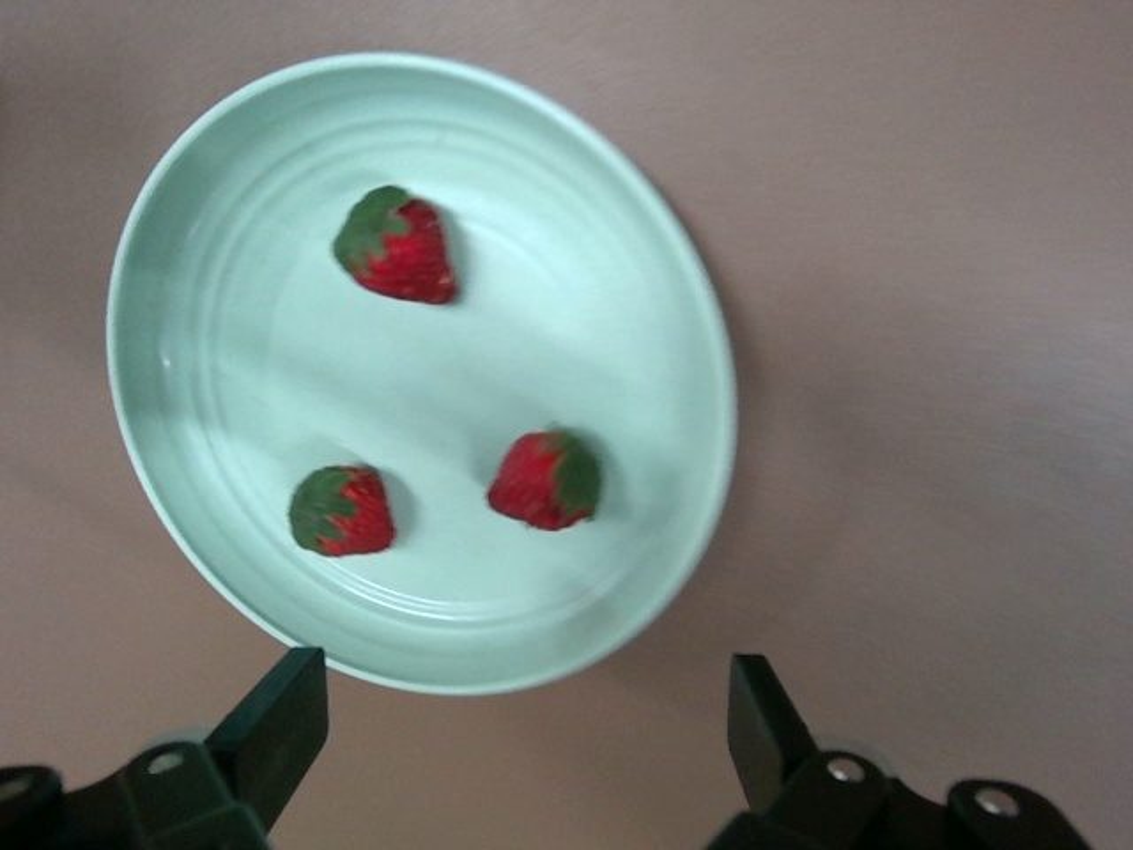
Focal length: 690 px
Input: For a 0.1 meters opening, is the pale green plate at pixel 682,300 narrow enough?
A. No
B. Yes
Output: A
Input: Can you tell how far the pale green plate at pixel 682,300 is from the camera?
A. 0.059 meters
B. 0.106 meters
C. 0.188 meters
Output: C
